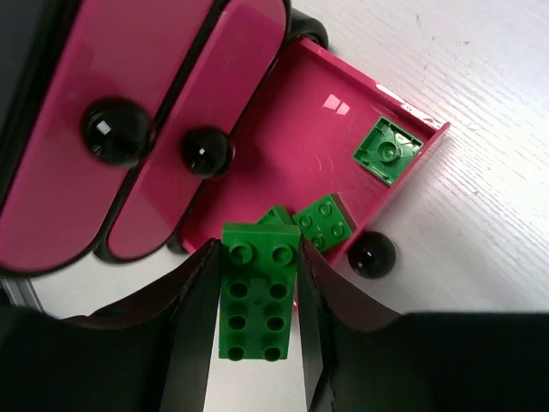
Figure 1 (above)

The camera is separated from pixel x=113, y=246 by 213 mm.
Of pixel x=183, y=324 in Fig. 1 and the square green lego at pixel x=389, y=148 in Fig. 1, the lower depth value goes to pixel x=183, y=324 in Fig. 1.
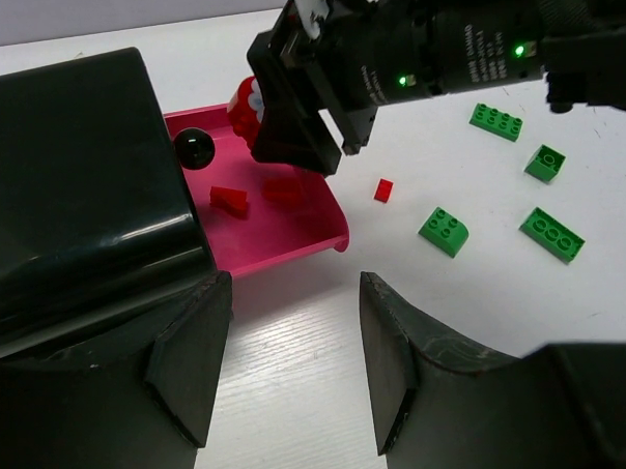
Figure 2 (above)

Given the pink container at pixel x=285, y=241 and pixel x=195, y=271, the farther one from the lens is the pink container at pixel x=285, y=241.
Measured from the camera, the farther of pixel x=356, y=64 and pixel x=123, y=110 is pixel x=123, y=110.
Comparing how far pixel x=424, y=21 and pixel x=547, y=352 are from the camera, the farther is pixel x=424, y=21.
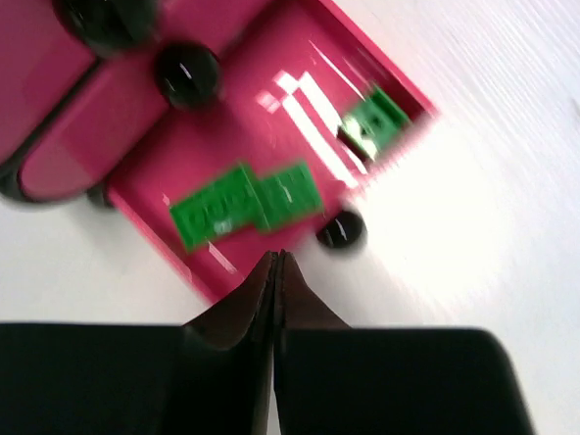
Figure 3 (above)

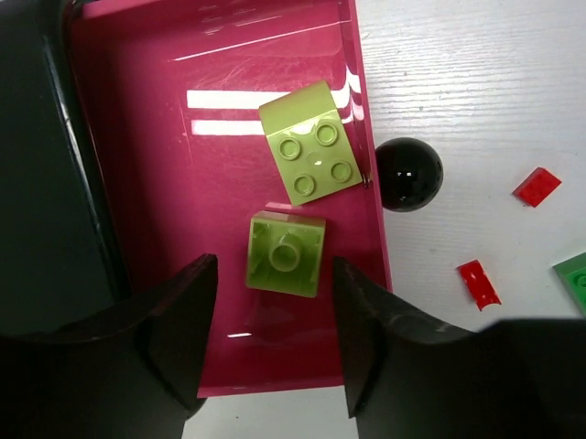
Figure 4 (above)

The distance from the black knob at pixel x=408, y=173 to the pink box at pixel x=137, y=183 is 119 mm.
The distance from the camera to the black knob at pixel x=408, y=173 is 136 mm.
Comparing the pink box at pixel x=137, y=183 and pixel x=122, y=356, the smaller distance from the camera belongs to pixel x=122, y=356.
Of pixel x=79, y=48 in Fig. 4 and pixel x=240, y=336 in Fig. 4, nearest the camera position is pixel x=79, y=48 in Fig. 4.
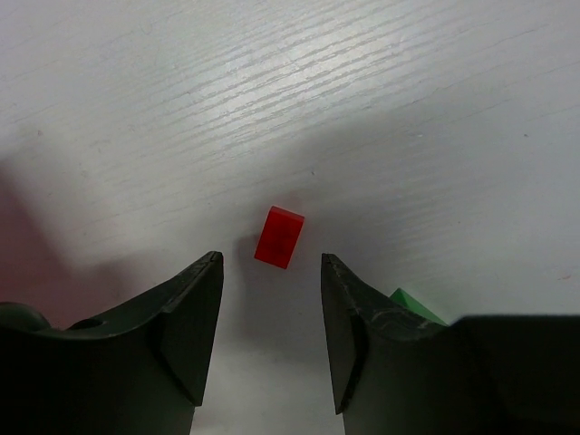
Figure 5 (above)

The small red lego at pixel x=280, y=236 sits 159 mm from the camera.
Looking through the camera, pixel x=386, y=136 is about 150 mm away.
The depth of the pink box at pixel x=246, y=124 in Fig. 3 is 252 mm.
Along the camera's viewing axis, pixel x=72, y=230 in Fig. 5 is 178 mm out.
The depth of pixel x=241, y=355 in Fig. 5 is 187 mm.
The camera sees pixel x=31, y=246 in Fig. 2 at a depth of 218 mm.
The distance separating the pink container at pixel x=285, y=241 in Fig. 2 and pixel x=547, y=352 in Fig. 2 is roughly 330 mm.
